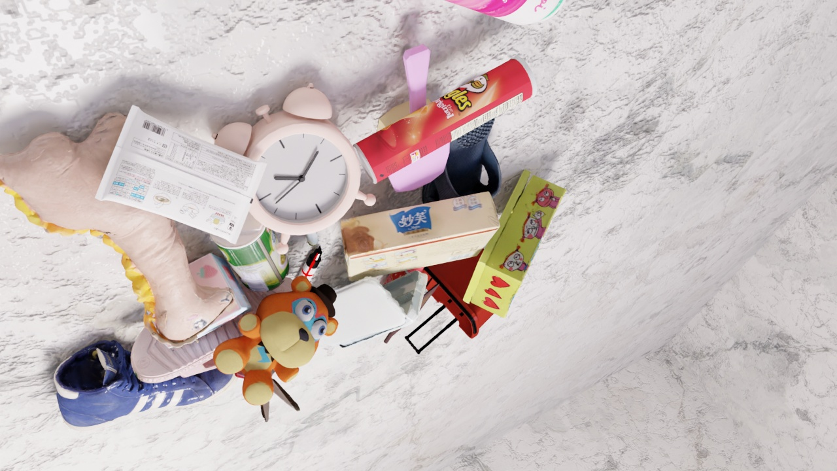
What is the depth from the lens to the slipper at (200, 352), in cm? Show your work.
Edge pixels: (130, 356), (290, 290)
True size across the line of sight ≈ 23.8 cm
Size in pixels = √((290 - 130)² + (356 - 290)²) = 173 px
Focal length ≈ 600 px
Distance from the camera = focal length · true size / size in pixels = 600 · 23.8 / 173 = 82.5 cm
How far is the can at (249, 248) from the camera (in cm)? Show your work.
Edge pixels: (210, 236), (288, 271)
True size across the line of sight ≈ 10.6 cm
Size in pixels = √((288 - 210)² + (271 - 236)²) = 85 px
Distance from the camera = focal length · true size / size in pixels = 600 · 10.6 / 85 = 74.8 cm
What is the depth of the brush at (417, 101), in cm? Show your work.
Edge pixels: (403, 52), (431, 182)
True size across the line of sight ≈ 16.1 cm
Size in pixels = √((431 - 403)² + (182 - 52)²) = 133 px
Distance from the camera = focal length · true size / size in pixels = 600 · 16.1 / 133 = 72.6 cm
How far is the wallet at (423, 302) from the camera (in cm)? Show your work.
Edge pixels: (387, 274), (387, 343)
True size across the line of sight ≈ 11.4 cm
Size in pixels = 343 - 274 = 69 px
Distance from the camera = focal length · true size / size in pixels = 600 · 11.4 / 69 = 99.1 cm
